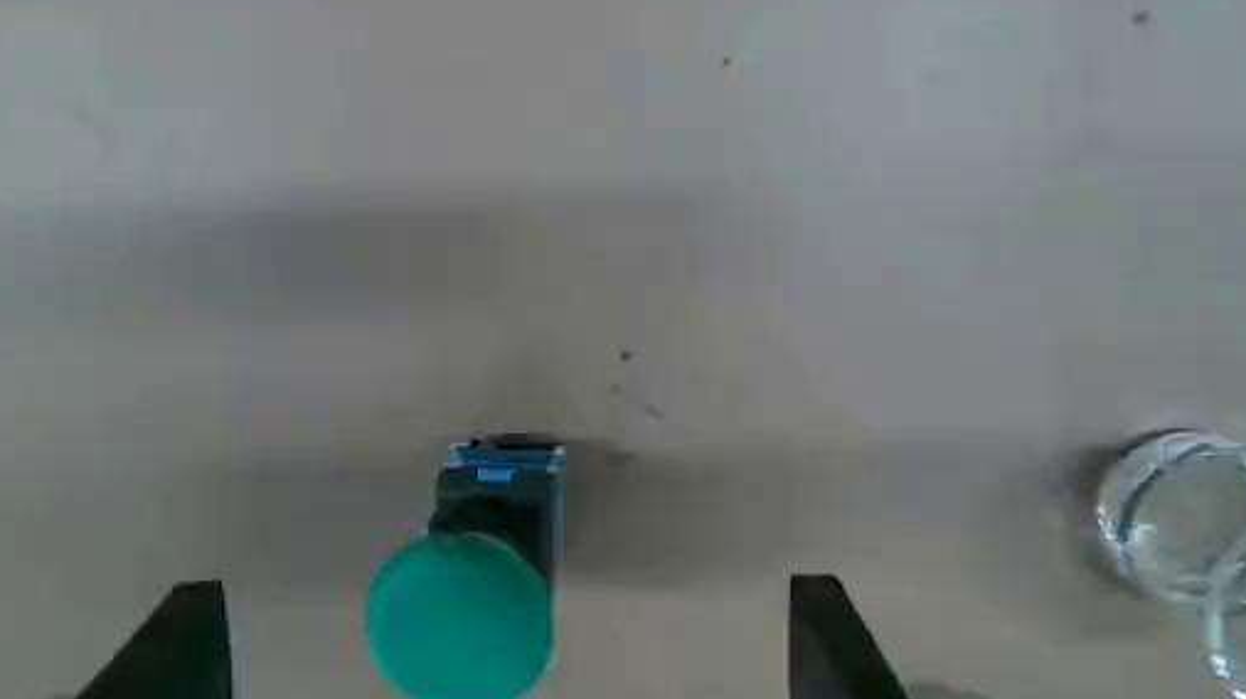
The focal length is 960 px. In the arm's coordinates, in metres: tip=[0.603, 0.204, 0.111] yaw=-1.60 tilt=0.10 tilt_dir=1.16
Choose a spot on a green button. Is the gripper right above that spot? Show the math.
Green button: at (464, 623)
Going straight down, the gripper lands at: (576, 421)
Error right in the image ≈ -0.015 m
Error up in the image ≈ -0.020 m
Image right, in the arm's axes = (cos(yaw), sin(yaw)) = (cos(-1.60), sin(-1.60)) = (-0.029, -1.000)
Image up, in the arm's axes = (-sin(yaw), cos(yaw)) = (1.000, -0.029)
Move = error right · image right + error up · image up = -0.015 · (-0.029, -1.000) + (-0.020) · (1.000, -0.029) = (-0.020, 0.016) m
Goal = tip + move = (0.603, 0.204) + (-0.020, 0.016) = (0.583, 0.220) m
Length of the move = √((-0.020)² + 0.016²) = 0.026 m
Lined up (within 0.02 m)? 0.026 ≥ 0.02, so no
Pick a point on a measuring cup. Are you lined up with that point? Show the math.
Measuring cup: at (1234, 547)
Going straight down, the gripper lands at: (576, 421)
Error right in the image ≈ 0.172 m
Error up in the image ≈ -0.032 m
Image right, in the arm's axes = (cos(yaw), sin(yaw)) = (cos(-1.60), sin(-1.60)) = (-0.029, -1.000)
Image up, in the arm's axes = (-sin(yaw), cos(yaw)) = (1.000, -0.029)
Move = error right · image right + error up · image up = 0.172 · (-0.029, -1.000) + (-0.032) · (1.000, -0.029) = (-0.037, -0.171) m
Goal = tip + move = (0.603, 0.204) + (-0.037, -0.171) = (0.566, 0.033) m
Length of the move = √((-0.037)² + (-0.171)²) = 0.175 m
Lined up (within 0.02 m)? 0.175 ≥ 0.02, so no
